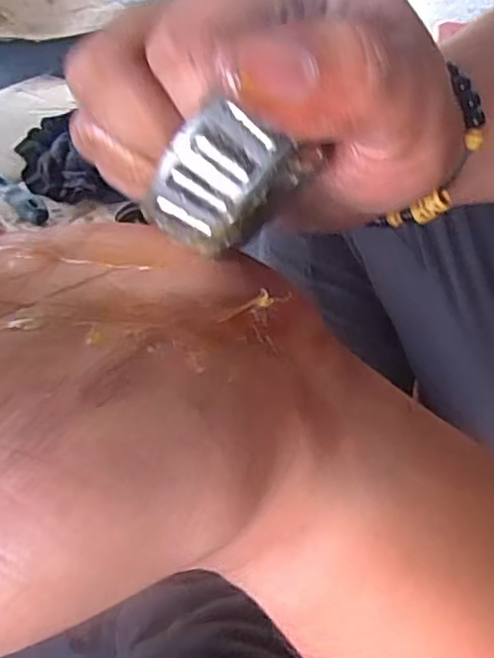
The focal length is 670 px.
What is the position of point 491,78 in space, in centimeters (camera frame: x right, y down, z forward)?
(9.4, -9.6, 23.6)

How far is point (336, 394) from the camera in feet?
0.52

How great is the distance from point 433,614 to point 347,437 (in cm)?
4.3

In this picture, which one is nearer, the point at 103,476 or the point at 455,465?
the point at 103,476

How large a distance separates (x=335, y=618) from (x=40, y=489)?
0.07m

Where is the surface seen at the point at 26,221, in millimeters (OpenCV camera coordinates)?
(-247, -127, 800)

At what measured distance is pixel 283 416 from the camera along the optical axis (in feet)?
0.47

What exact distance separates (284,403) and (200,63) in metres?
0.08

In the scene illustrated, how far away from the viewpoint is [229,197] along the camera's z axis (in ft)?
0.47

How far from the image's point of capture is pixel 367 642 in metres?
0.15

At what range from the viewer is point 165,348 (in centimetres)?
14.2

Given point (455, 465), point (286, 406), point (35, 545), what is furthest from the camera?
point (455, 465)

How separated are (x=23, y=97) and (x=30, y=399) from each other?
0.94 m

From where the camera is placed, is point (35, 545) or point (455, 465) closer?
point (35, 545)

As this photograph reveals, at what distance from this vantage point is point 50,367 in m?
0.14

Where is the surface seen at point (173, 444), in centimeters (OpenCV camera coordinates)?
(-1.2, 2.0, 12.8)

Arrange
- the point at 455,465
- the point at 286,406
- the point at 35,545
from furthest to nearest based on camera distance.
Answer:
the point at 455,465, the point at 286,406, the point at 35,545

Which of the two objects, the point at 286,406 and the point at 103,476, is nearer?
the point at 103,476

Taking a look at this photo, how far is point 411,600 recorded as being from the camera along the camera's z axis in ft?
0.50

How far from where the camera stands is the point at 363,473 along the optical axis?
15.3 cm

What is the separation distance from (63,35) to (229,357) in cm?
107.2

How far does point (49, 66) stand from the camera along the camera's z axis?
102.3cm

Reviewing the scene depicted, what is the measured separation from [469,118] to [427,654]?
0.512ft
